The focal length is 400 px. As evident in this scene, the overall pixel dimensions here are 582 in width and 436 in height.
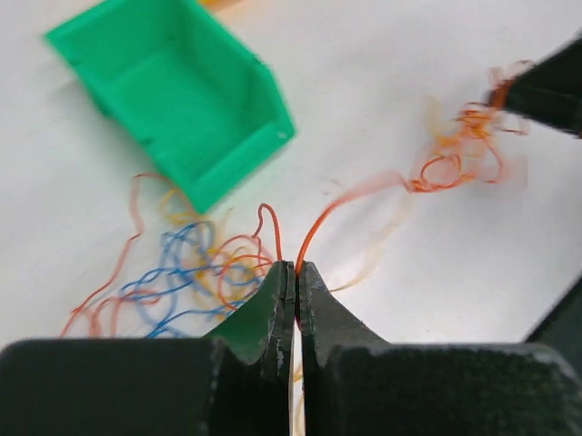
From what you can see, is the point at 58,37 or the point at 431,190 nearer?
the point at 58,37

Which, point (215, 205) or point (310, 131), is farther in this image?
point (310, 131)

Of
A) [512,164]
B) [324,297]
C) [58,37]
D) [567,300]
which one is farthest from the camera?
[512,164]

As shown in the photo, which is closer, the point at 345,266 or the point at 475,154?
the point at 345,266

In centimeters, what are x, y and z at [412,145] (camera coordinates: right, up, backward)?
(12.9, 7.7, -41.6)

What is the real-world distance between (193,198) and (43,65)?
224 mm

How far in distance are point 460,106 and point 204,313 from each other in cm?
35.4

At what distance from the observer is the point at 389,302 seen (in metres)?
0.367

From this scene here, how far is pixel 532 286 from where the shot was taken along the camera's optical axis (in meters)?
0.388

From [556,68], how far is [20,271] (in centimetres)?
45.3

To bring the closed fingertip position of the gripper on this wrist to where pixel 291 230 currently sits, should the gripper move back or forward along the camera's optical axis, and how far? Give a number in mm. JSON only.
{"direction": "forward", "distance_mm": 226}

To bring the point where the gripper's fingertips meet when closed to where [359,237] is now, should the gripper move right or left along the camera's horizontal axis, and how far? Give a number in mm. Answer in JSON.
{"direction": "right", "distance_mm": 65}

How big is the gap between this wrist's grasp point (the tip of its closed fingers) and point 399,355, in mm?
119

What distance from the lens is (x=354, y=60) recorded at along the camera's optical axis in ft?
1.434

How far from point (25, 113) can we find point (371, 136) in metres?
0.341

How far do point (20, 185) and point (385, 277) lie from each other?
0.347m

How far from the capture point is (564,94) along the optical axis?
274mm

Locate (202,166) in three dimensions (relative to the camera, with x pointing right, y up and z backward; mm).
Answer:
(-86, 49, -380)

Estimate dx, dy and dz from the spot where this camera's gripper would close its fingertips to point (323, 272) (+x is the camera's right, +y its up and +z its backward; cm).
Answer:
(2.8, -3.2, -21.8)

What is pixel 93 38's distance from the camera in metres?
0.331

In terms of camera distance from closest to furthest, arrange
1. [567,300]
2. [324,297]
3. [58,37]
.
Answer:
[324,297] < [58,37] < [567,300]

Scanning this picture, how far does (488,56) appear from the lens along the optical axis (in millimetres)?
461

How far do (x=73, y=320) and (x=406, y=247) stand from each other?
0.308m

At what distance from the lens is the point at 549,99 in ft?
0.927

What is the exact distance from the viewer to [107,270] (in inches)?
13.57

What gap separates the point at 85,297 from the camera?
336mm

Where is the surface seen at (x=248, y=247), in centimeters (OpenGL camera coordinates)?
(-4.0, -2.8, -36.5)
